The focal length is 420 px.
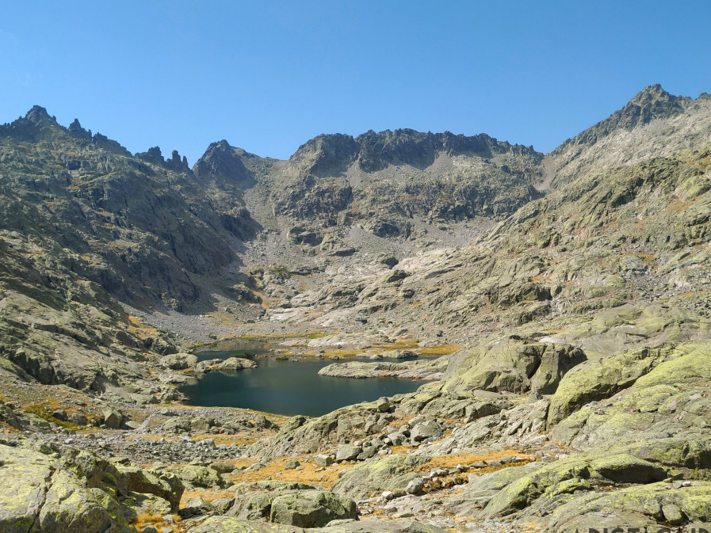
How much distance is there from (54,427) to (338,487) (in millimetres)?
35242

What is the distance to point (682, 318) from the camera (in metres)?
78.4

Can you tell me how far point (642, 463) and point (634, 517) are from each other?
389cm

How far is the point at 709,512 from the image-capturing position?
13236 millimetres

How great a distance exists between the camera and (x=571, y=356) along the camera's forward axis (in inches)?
1997

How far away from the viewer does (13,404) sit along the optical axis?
46540mm

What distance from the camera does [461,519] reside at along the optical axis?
17.7 metres

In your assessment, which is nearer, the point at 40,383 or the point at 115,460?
the point at 115,460

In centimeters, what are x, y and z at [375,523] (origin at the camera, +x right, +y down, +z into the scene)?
(70, 943, 1527)

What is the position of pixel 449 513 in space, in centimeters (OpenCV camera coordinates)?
(412, 1102, 1868)

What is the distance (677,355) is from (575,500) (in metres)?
21.1

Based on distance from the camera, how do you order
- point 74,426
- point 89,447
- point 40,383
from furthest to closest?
point 40,383, point 74,426, point 89,447

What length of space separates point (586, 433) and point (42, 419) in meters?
50.7

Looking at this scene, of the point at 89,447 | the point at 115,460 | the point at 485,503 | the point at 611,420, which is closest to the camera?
the point at 485,503

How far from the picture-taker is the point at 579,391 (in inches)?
1144

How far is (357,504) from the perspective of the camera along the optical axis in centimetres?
2206

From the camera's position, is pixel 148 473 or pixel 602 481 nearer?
pixel 602 481

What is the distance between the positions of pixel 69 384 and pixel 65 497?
7204 centimetres

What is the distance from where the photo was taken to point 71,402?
54.6m

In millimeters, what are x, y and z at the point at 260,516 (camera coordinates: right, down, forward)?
(-3722, 9772, 16032)

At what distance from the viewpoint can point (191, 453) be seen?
43931 millimetres

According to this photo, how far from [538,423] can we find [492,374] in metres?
24.6

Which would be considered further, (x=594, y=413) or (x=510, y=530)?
(x=594, y=413)
